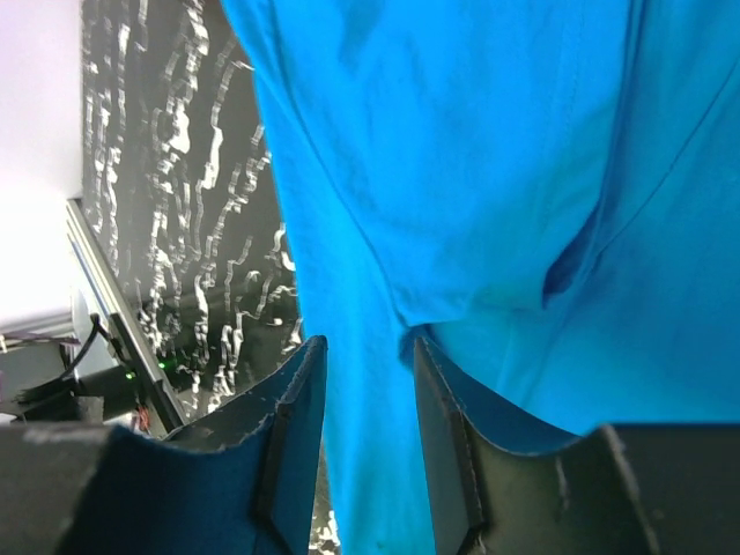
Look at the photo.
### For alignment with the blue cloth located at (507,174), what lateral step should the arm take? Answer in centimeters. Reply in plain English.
The sideways correction needed to align the end effector with the blue cloth located at (507,174) is 5.1 cm right.

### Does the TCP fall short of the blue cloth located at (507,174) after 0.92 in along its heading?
Yes

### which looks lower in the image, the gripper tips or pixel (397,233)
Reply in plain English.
The gripper tips are lower in the image.

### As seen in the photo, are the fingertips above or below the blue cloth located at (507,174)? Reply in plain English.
The fingertips appear below the blue cloth located at (507,174) in the photo.

